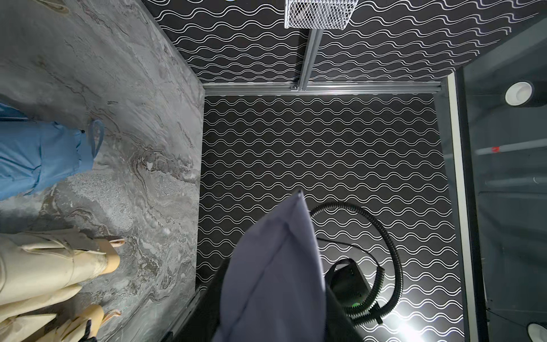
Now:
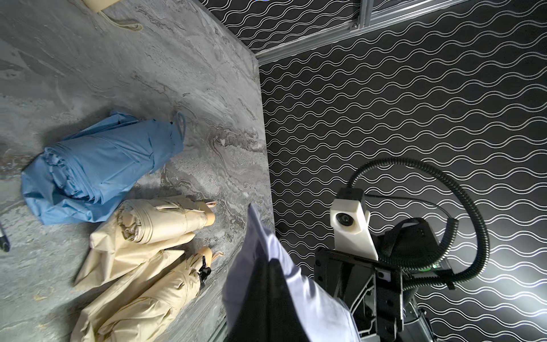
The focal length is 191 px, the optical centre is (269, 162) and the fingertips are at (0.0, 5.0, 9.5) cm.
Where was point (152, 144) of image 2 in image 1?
[43, 155]
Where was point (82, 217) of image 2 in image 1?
out of view
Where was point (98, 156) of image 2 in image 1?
out of view
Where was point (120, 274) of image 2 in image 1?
out of view
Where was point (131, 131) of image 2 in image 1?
[10, 131]
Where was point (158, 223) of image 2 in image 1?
[20, 272]
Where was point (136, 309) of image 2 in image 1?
out of view
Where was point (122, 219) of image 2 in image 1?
out of view
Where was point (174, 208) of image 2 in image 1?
[55, 248]
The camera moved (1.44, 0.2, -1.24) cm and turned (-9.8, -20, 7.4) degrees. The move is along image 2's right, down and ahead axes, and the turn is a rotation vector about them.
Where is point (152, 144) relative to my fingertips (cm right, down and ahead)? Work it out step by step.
Same point in image 1: (43, 155)
Lens distortion: small
With the camera's turn undone = (43, 155) rotated by (9.8, 20, -7.4) degrees = (157, 146)
Parallax in x = 157 - 152 = 5 px, too small to triangulate
Estimated depth ≈ 27.6 cm
Right of the camera ≈ -16.8 cm
Down from the camera ≈ -2.3 cm
From the fingertips = (right, down, depth) - fingertips = (-16.8, -2.3, 27.6) - (0.0, 5.0, 9.5) = (-16.8, -7.3, 18.1) cm
Would the fingertips close on that exact spot? no
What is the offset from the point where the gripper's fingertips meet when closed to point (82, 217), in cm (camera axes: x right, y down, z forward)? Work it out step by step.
Same point in image 1: out of view, so can't triangulate
Estimated depth ≈ 20.7 cm
Right of the camera ≈ -20.2 cm
Down from the camera ≈ 5.7 cm
From the fingertips = (right, down, depth) - fingertips = (-20.2, 5.7, 20.7) - (0.0, 5.0, 9.5) = (-20.2, 0.7, 11.2) cm
Would the fingertips close on that exact spot? no
